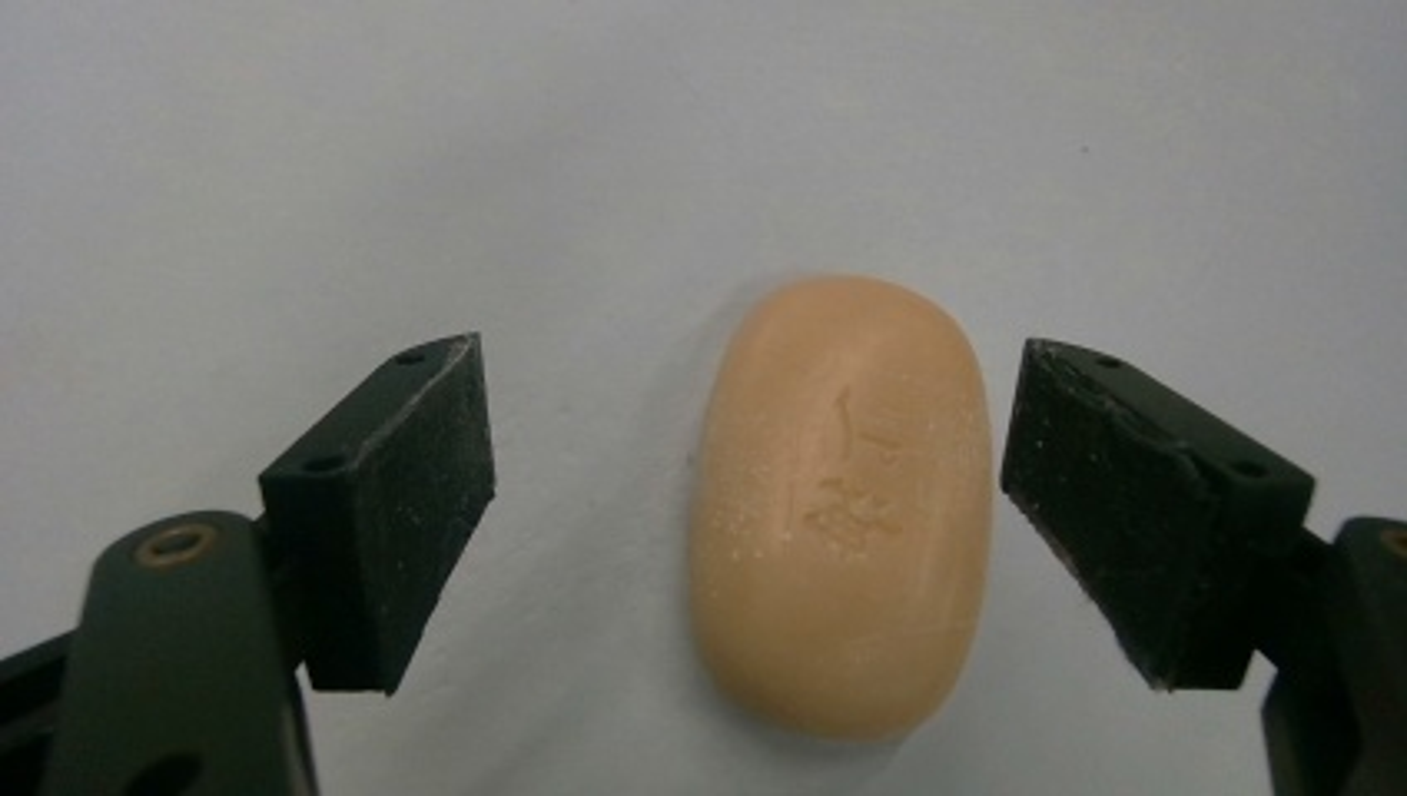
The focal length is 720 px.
the soap bar @ [841, 492] how wide
[cm] Round it.
6 cm
What's the overall length of the soap bar @ [841, 492]? [cm] Round it.
9 cm
Distance of the soap bar @ [841, 492] from the lens? [cm] Round it.
13 cm
